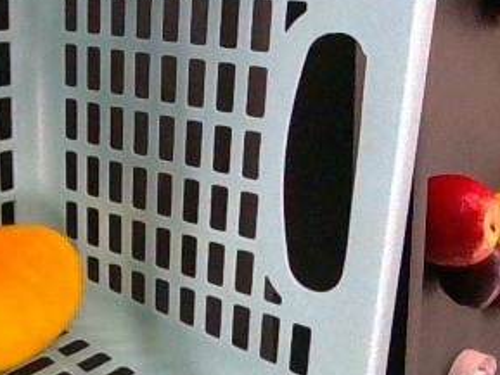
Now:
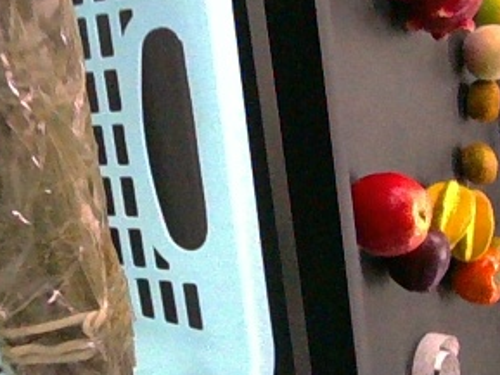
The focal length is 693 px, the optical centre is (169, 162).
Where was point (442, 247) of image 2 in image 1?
out of view
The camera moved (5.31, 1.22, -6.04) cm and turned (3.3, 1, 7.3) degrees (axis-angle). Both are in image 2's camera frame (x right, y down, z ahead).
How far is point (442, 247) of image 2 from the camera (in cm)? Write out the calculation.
In image 1: out of view, so can't triangulate
Depth by eye ≈ 83.9 cm
